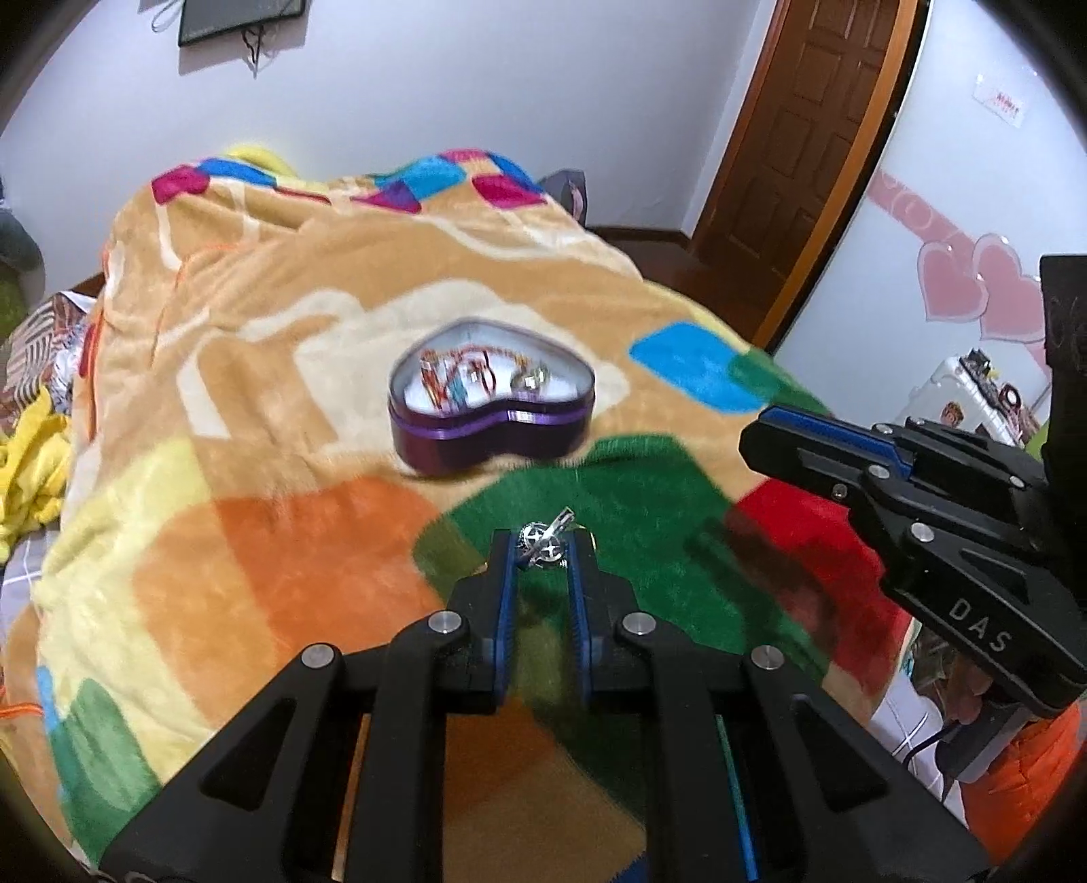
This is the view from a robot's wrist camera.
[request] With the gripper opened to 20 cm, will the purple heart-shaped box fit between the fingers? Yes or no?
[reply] Yes
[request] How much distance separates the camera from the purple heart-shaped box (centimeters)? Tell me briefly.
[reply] The depth is 18.0 cm.
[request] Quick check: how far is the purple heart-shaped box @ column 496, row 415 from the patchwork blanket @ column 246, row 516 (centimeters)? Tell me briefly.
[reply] Roughly 11.6 cm.
